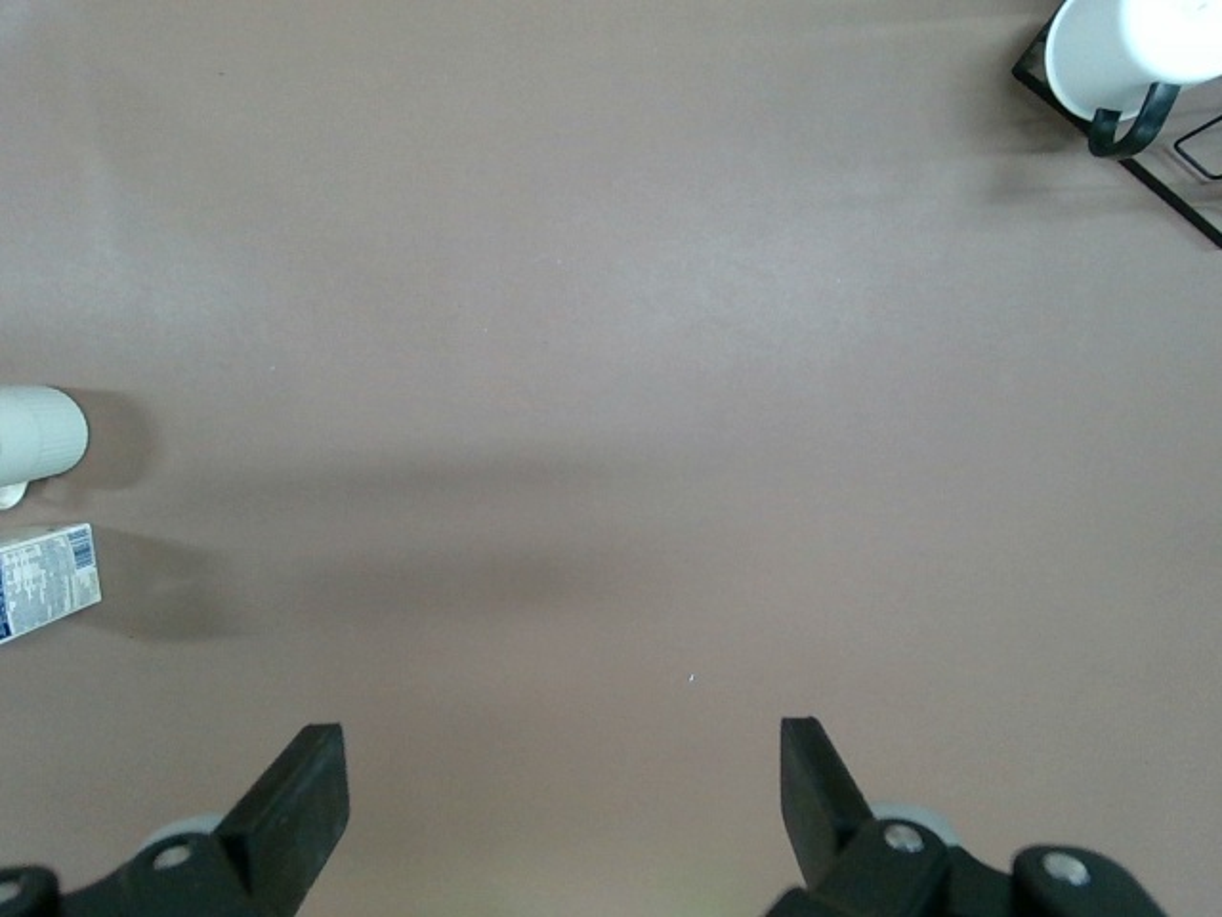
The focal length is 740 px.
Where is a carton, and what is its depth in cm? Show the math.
Location: (48, 577)
Edges: (34, 538), (54, 621)
Span in pixels = sqrt((54 - 34)^2 + (621 - 538)^2) = 85 px
Actual span: about 6.9 cm
Depth = focal length * actual span / span in pixels = 740 * 6.9 / 85 = 60.1 cm
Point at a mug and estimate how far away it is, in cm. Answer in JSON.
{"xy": [37, 436], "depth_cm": 56.9}
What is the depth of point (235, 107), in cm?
58.1
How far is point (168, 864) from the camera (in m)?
0.101
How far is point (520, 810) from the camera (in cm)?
66.8
